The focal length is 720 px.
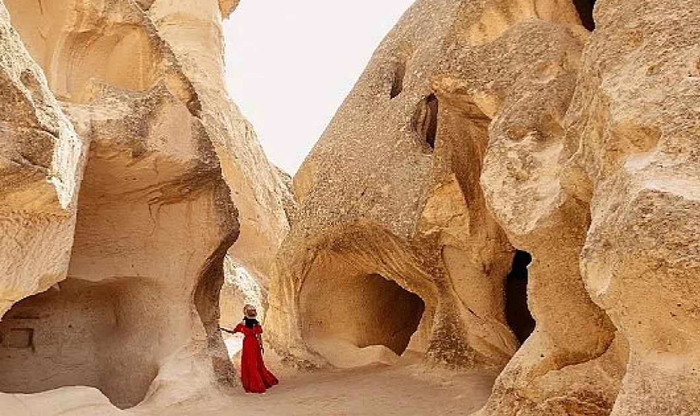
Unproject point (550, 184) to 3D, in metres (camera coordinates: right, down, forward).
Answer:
(1.01, -0.12, 3.65)

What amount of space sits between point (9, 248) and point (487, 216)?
3.67 meters

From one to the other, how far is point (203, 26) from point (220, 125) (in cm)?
248

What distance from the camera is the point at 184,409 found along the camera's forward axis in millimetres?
5156

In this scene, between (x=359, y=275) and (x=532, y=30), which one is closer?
(x=532, y=30)

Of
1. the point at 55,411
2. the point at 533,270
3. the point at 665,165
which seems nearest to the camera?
the point at 665,165

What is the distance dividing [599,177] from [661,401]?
1.04m

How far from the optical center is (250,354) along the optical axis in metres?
6.32

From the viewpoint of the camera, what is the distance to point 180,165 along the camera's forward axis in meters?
6.12

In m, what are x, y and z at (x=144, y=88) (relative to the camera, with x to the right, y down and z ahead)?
(-2.09, -1.22, 7.21)

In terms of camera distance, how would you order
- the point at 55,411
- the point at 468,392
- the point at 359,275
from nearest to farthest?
the point at 55,411 → the point at 468,392 → the point at 359,275

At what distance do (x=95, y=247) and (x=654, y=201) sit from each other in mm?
5189

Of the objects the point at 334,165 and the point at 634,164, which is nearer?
the point at 634,164

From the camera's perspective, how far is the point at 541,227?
11.6ft

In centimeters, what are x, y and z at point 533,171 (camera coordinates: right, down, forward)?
(97, -19, 383)

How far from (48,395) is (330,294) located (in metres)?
3.61

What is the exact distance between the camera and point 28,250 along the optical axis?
4665 millimetres

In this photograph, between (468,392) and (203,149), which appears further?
(203,149)

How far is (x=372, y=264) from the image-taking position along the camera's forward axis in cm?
702

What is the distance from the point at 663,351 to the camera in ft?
7.24

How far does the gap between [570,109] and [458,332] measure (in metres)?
3.06

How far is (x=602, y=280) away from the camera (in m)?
2.44

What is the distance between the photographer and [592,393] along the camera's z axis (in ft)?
10.3
